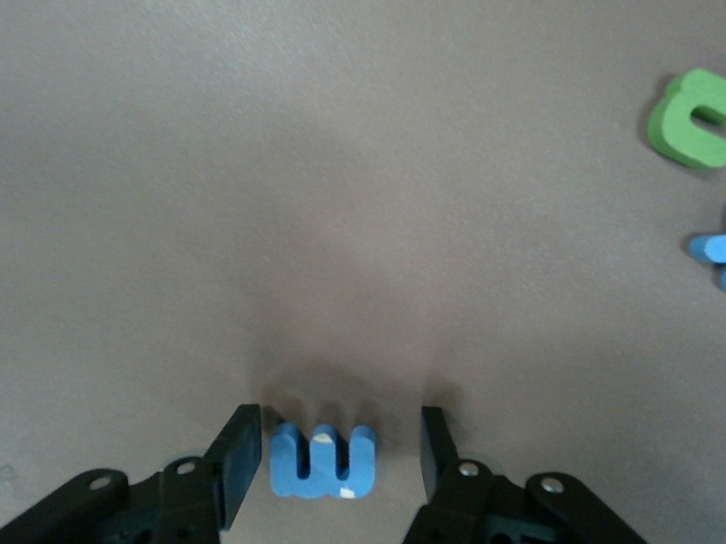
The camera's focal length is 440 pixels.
(1) What depth does the camera see the blue e-shaped letter near (320,460) at? Give it in centimetres.
Solution: ~14.9cm
(2) What's the distance from my viewpoint to the spot at pixel (132,364)? Give it in centimetres.
Solution: ~15.7cm
(3) Find the distance between the spot at pixel (244,257) and the camera. Give it in centimetres.
Solution: ~14.9cm
(4) How far is the spot at pixel (138,449) from where the picture was taken? Give it in centimetres.
Solution: ~16.1cm
(5) does the camera sit more than 33cm from the spot at pixel (470,387)
Solution: Nope
